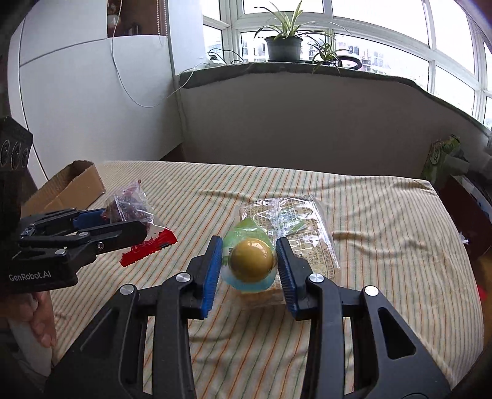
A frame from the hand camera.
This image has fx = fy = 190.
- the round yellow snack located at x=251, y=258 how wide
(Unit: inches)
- 0.9 in.
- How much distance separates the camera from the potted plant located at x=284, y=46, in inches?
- 20.7 in.
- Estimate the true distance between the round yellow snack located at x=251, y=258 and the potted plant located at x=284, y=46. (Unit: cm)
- 72.9 cm.
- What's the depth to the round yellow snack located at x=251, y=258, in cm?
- 9.3 cm.
